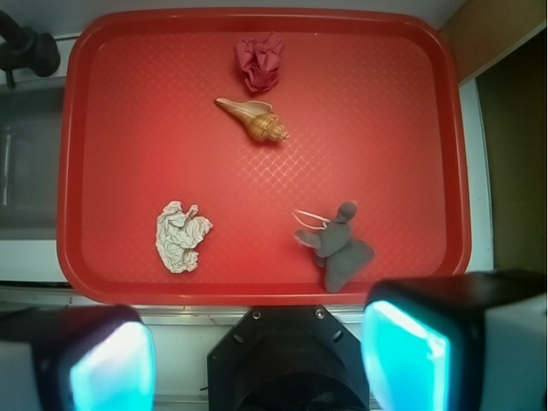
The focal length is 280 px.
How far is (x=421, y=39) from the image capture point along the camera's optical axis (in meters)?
0.338

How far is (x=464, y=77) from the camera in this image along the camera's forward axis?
0.320 m

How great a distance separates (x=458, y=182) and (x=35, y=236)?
0.517 meters

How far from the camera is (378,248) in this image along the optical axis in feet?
1.059

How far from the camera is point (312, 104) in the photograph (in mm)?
338

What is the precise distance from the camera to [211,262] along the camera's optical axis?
12.52 inches

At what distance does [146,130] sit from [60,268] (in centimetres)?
18.3

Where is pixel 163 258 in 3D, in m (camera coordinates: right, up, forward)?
(-0.103, -0.052, 0.299)

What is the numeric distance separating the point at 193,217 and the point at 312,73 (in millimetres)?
225

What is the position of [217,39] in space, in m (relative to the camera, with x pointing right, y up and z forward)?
(-0.053, 0.211, 0.342)

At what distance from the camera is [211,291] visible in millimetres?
302

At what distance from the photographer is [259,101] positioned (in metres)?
0.333

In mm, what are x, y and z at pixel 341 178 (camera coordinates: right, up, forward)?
(95, 36, 331)

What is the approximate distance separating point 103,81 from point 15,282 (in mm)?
274

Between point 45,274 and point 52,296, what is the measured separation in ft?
0.093

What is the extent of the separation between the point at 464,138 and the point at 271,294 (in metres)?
0.291

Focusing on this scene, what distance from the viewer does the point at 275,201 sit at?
326mm

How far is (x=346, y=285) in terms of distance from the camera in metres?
0.313
